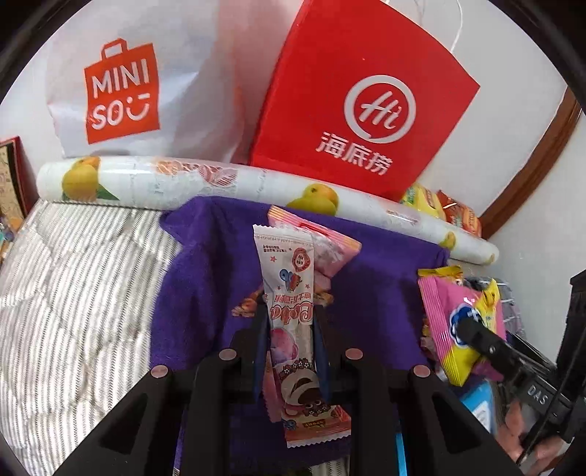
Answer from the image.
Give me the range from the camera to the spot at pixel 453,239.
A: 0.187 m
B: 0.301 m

B: 0.301 m

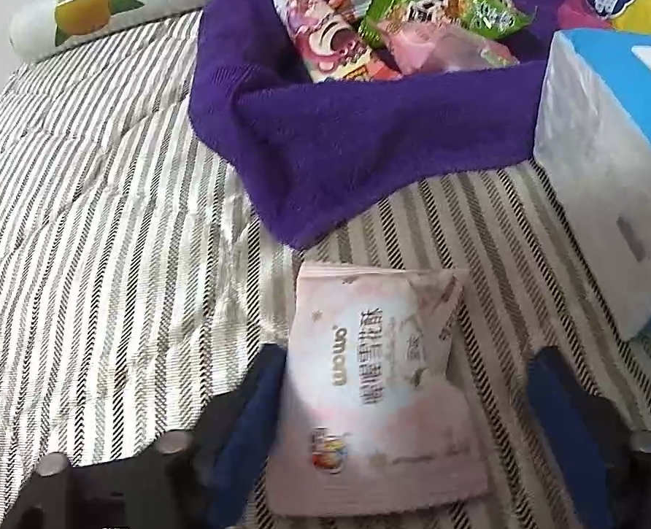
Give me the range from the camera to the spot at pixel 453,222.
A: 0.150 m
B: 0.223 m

A: 0.150 m

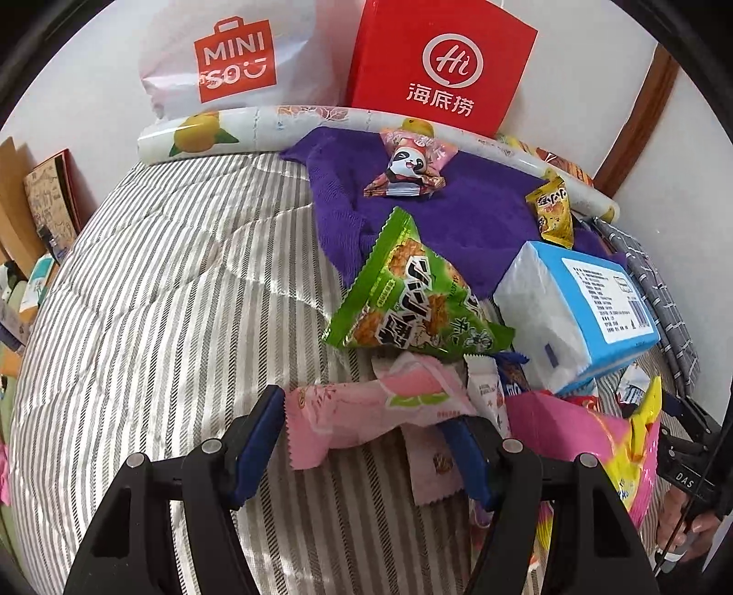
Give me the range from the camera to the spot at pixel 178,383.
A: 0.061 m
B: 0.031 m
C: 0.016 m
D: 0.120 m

D: 0.120 m

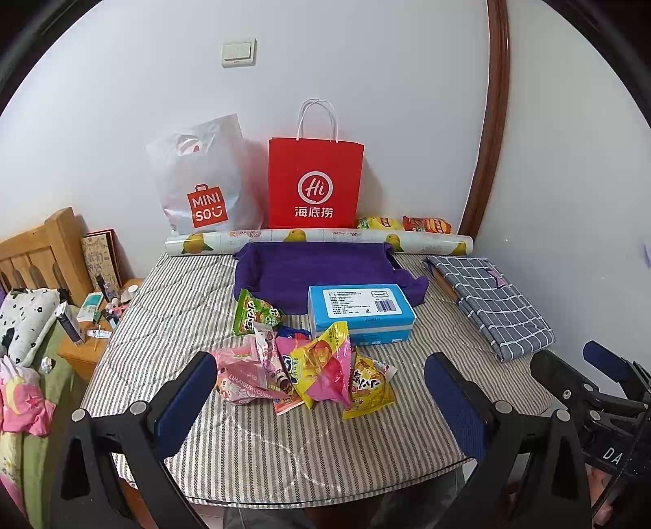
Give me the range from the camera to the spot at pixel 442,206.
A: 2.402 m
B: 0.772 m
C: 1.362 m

B: 0.772 m

